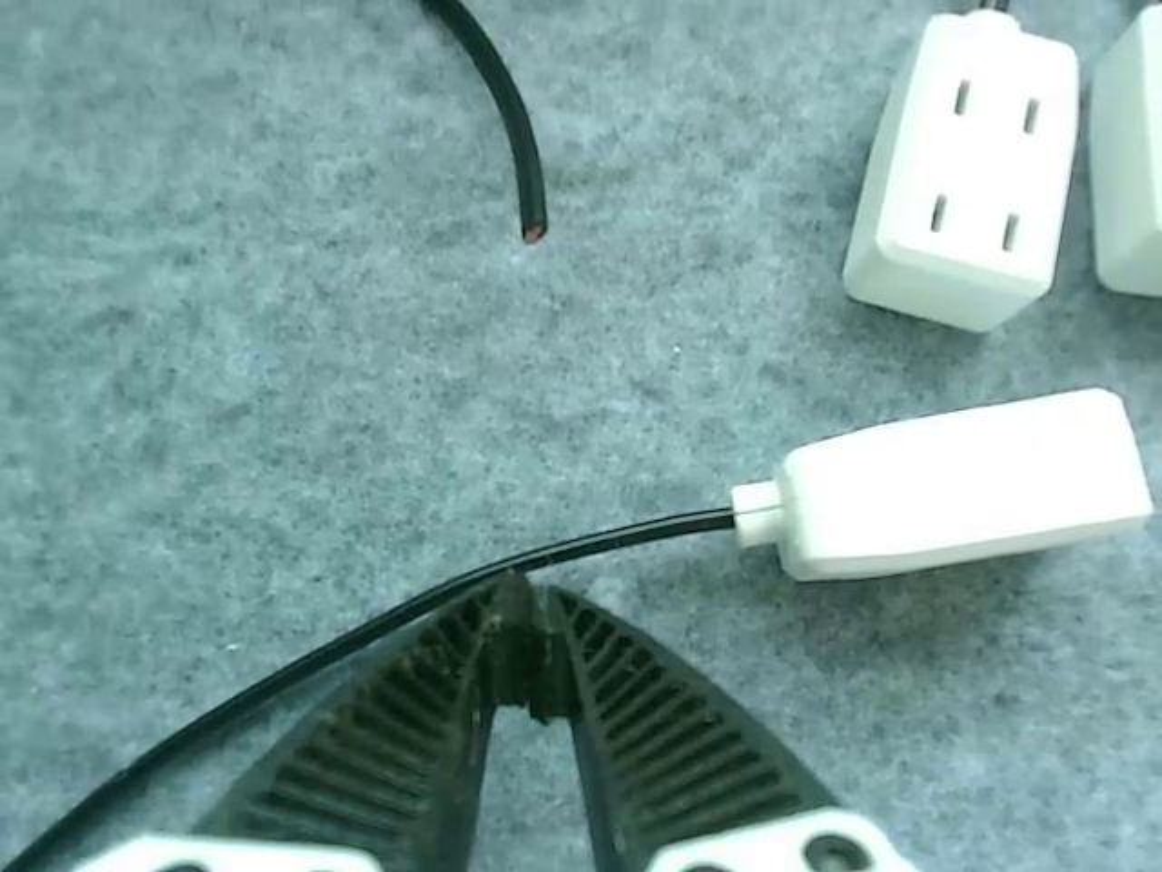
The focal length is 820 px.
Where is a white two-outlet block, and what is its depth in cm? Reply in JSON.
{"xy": [970, 168], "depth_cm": 13.5}
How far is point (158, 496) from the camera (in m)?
0.146
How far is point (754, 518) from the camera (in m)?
0.130
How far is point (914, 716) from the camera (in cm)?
13.6
